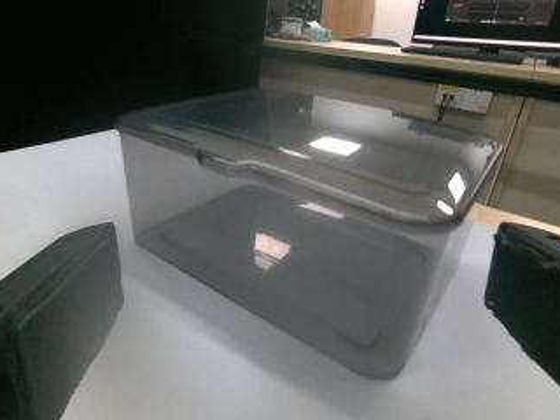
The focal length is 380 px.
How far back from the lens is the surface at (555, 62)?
53.7 in
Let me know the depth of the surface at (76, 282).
2.8 in
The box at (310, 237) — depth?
7.6 in
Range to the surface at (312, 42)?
65.3 in
